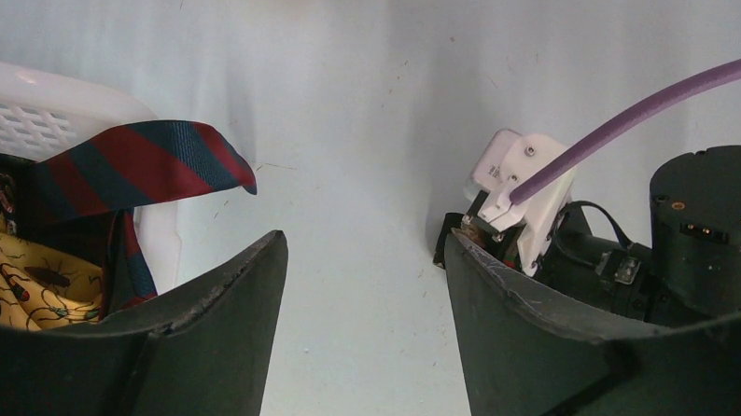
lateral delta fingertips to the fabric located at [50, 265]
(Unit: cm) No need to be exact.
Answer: About 17 cm to the left.
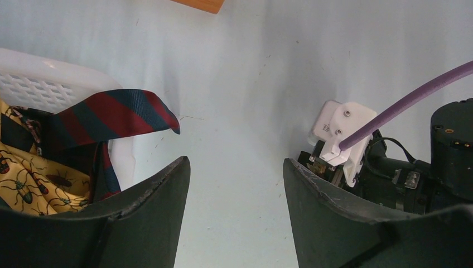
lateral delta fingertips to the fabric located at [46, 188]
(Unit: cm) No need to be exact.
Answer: About 15 cm to the left.
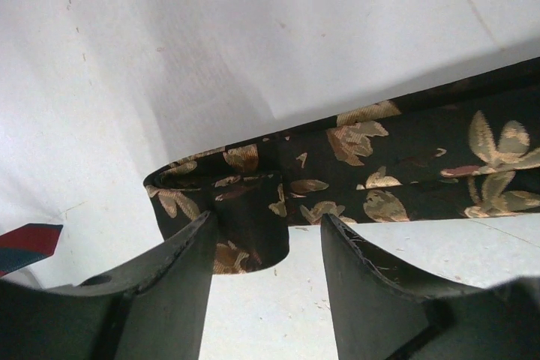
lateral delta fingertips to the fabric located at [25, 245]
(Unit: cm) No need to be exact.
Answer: About 18 cm to the left.
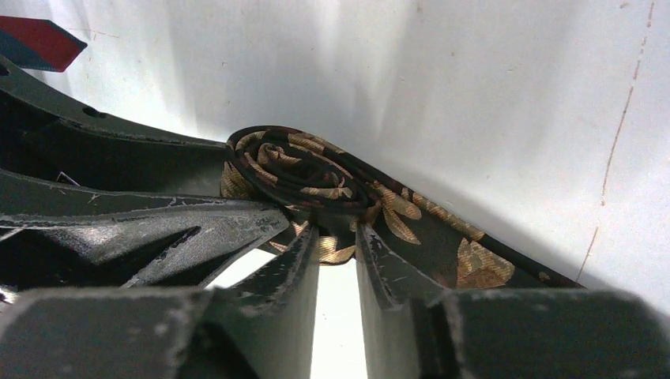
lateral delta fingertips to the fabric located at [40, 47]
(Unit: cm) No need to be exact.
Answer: About 19 cm to the left.
